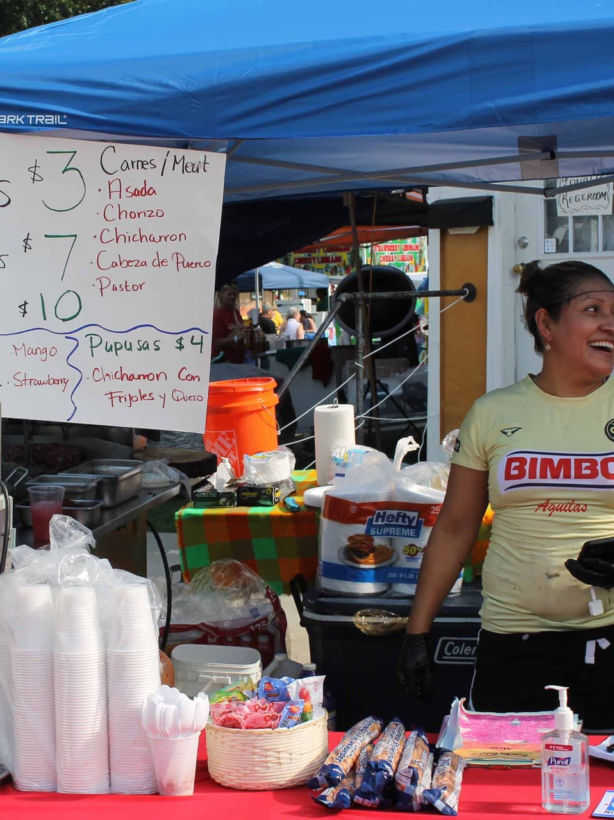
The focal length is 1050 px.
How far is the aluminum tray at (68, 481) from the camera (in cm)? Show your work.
Edge pixels: (24, 485), (98, 487)
Real span ≈ 22.6 cm
Span in the image = √((98 - 24)² + (487 - 485)²) = 74 px
Distance from the camera = focal length · real span / span in the image = 1050 · 22.6 / 74 = 320.7 cm
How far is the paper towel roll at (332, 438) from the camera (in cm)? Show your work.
Edge pixels: (326, 404), (328, 484)
Real span ≈ 30.5 cm
Span in the image = √((328 - 326)² + (484 - 404)²) = 80 px
Distance from the camera = focal length · real span / span in the image = 1050 · 30.5 / 80 = 400.3 cm
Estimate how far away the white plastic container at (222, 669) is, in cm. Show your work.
Edge pixels: (173, 668), (262, 668)
Real span ≈ 24.1 cm
Span in the image = 262 - 173 = 89 px
Distance from the camera = focal length · real span / span in the image = 1050 · 24.1 / 89 = 284.3 cm
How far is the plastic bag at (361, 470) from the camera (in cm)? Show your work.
Edge pixels: (335, 472), (394, 472)
Real span ≈ 18.5 cm
Span in the image = 394 - 335 = 59 px
Distance from the camera = focal length · real span / span in the image = 1050 · 18.5 / 59 = 329.2 cm
